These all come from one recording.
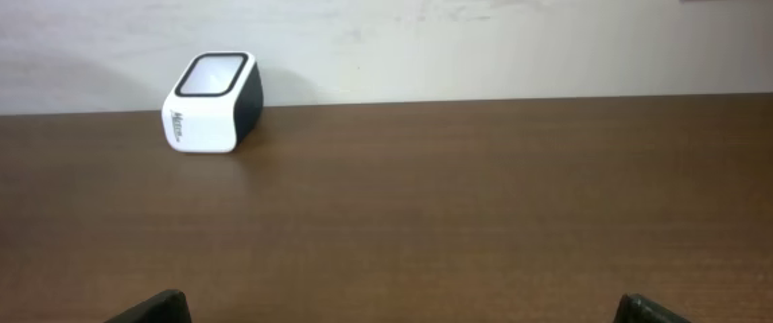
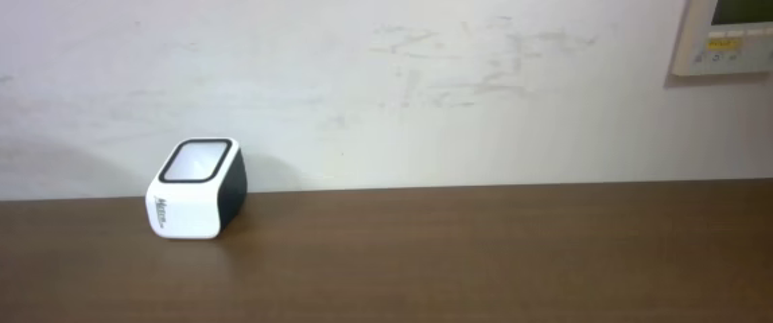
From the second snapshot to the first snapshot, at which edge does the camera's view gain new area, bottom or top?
bottom
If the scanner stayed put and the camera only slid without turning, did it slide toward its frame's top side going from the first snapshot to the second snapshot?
yes
